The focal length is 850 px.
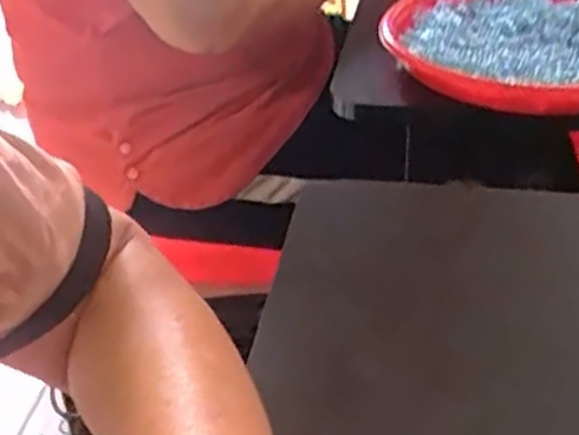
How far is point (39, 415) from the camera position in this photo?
758 mm

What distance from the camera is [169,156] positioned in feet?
2.929

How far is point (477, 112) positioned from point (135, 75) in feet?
1.272

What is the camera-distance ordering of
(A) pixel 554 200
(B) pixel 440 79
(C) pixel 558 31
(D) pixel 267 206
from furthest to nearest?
(D) pixel 267 206, (C) pixel 558 31, (B) pixel 440 79, (A) pixel 554 200

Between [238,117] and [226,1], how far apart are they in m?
0.182

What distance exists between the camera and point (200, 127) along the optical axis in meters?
0.892

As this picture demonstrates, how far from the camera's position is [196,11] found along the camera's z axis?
745 mm

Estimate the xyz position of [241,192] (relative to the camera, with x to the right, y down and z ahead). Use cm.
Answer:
(-5.4, -2.9, 95.6)

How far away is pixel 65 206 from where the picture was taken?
33.3 cm

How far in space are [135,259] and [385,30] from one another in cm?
40.0

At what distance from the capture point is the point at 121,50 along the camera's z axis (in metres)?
0.855

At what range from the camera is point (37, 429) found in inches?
29.67

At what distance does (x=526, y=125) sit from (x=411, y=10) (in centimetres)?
20.5

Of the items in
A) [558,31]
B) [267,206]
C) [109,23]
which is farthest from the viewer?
[267,206]

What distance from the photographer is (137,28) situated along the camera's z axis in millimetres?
850

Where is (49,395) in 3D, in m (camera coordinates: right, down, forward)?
(-0.213, 0.157, 0.761)

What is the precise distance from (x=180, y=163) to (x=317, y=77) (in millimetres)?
197

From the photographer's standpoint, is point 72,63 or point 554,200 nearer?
point 554,200

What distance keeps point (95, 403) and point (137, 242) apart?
69mm

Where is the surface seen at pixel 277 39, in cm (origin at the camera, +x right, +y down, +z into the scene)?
(-1.4, -20.7, 97.9)

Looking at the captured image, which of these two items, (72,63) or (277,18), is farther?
(277,18)

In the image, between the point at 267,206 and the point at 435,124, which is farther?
the point at 267,206

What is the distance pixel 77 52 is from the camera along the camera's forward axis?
0.861m
